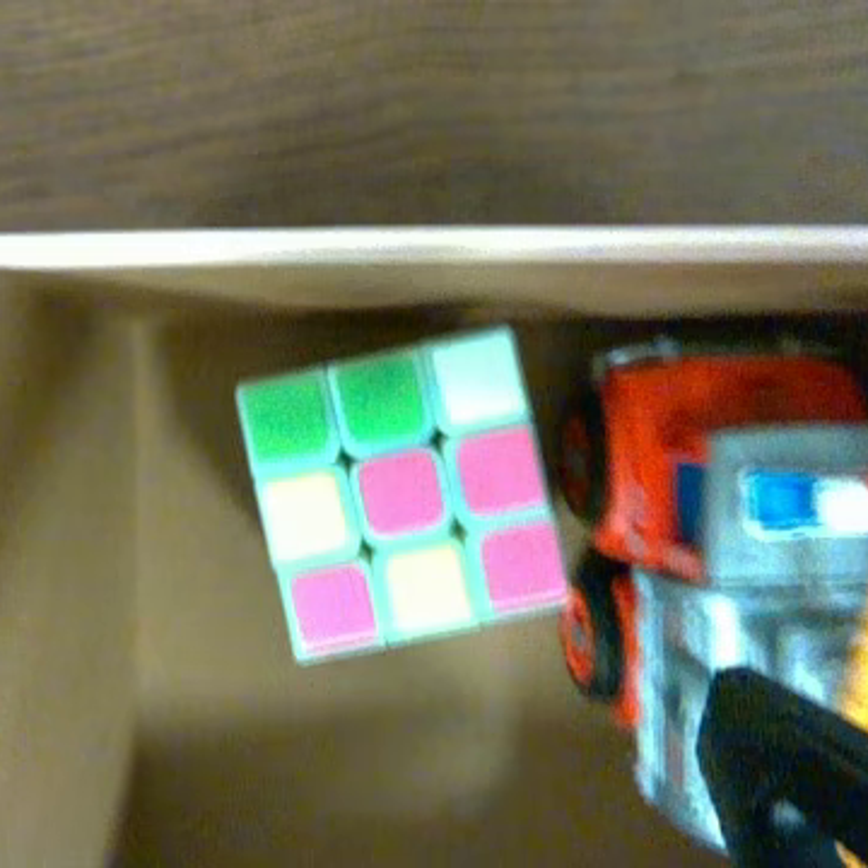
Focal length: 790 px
**Give me the in-plane correction for aiming the gripper at the pastel puzzle cube at (391, 447). Round it.**
Right by 0.01 meters, up by 0.00 meters.

**What depth does the camera see the pastel puzzle cube at (391, 447) at? Round it.**
0.16 meters.

